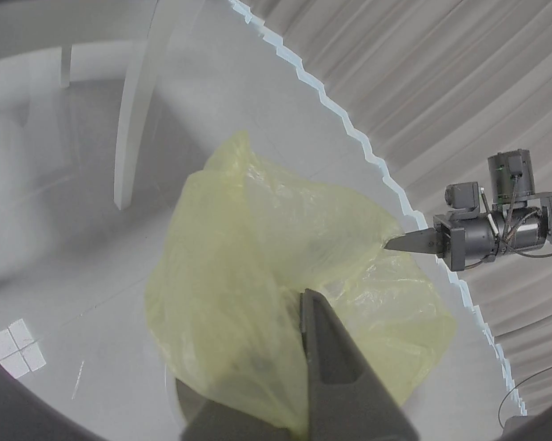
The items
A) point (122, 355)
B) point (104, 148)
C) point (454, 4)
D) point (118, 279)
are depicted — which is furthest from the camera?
point (454, 4)

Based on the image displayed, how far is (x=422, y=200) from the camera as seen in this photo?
1145 mm

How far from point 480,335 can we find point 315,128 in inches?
65.36

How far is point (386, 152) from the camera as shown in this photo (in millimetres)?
1158

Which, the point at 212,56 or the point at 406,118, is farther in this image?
the point at 406,118

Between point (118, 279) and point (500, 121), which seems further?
point (500, 121)

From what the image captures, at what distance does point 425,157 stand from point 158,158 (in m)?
1.189

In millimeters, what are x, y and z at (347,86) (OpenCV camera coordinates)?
(398, -741, 1104)

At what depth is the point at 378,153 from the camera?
1.177 m

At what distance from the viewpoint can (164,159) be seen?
1.672 feet

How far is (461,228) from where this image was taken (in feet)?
0.578

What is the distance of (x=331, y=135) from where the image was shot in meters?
1.052

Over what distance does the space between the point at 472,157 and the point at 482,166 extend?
6.8 cm

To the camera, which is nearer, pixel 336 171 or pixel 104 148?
pixel 104 148

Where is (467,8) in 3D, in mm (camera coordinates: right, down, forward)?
(905, -953, 557)

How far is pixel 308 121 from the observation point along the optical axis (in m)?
0.979

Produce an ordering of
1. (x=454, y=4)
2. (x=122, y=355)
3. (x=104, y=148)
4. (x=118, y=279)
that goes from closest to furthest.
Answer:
(x=122, y=355), (x=118, y=279), (x=104, y=148), (x=454, y=4)

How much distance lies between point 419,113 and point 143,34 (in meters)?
1.214

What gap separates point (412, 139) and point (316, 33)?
85.3 centimetres

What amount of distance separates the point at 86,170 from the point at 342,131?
1136 mm

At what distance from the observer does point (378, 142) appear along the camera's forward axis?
3.786 feet

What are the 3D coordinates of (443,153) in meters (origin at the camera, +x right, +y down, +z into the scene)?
(0.856, -0.311, 0.959)

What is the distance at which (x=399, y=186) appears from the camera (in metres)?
1.202
